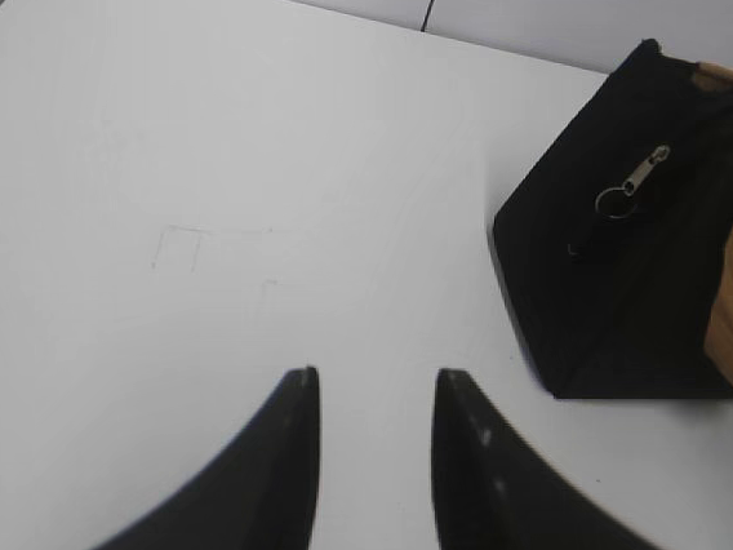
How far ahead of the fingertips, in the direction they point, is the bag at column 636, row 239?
About 18.9cm, forward only.
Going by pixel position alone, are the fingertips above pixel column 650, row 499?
Yes.
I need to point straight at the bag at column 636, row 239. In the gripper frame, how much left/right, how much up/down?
It's 12.6cm right and 3.2cm down.
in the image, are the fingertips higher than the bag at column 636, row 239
No.
